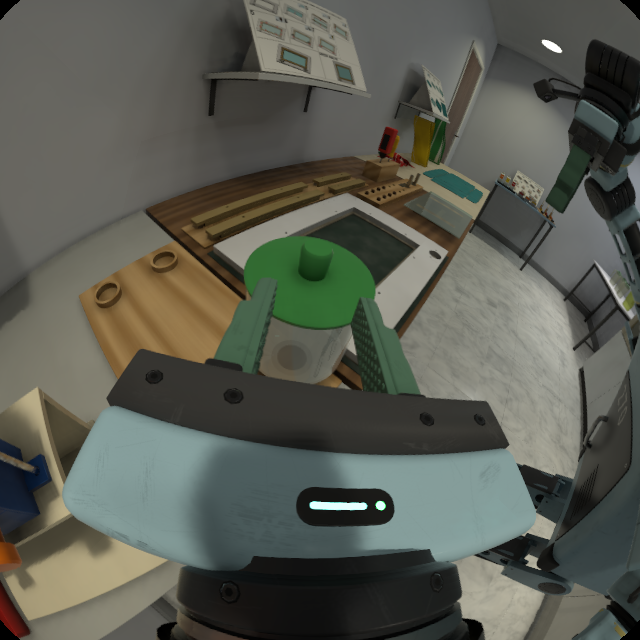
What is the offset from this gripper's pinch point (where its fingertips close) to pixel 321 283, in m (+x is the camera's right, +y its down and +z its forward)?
(0.004, -0.020, 0.061)

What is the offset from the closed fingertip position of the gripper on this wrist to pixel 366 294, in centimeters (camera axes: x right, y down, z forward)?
(4.1, -1.1, 6.4)

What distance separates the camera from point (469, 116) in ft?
7.562

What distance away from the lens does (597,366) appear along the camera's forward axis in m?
1.411

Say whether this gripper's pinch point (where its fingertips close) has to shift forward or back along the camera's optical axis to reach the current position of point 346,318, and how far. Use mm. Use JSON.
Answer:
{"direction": "forward", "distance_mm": 42}

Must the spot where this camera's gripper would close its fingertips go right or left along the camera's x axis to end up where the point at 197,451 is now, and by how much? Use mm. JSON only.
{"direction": "left", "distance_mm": 21}

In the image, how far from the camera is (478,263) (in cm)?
234.2

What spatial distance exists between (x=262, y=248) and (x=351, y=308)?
9.7 cm

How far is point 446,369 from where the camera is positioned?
4.543 ft

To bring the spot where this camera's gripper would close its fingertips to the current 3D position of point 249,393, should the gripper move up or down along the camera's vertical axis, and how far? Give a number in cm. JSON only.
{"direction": "down", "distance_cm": 2.7}

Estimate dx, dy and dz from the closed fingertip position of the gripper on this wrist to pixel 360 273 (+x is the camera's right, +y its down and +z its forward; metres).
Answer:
(0.039, -0.032, 0.080)

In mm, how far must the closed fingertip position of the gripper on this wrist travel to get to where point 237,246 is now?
366

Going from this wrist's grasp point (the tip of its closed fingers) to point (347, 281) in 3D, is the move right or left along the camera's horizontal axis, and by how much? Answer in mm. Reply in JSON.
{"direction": "right", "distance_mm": 26}

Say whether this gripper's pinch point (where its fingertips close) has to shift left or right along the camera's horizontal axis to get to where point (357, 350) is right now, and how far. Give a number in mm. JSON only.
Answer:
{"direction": "right", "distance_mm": 22}

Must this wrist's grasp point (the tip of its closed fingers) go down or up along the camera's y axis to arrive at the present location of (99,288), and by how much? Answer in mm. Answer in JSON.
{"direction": "up", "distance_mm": 43}

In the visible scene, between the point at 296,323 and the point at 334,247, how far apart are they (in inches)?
4.05

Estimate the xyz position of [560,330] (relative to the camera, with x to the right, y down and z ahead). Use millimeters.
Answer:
(2612, 114, 2031)

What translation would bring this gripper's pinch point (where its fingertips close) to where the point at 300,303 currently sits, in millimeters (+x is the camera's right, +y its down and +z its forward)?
(-12, -2, 42)

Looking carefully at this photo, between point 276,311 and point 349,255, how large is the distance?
0.334ft

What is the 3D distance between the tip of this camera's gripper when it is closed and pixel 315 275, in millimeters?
60
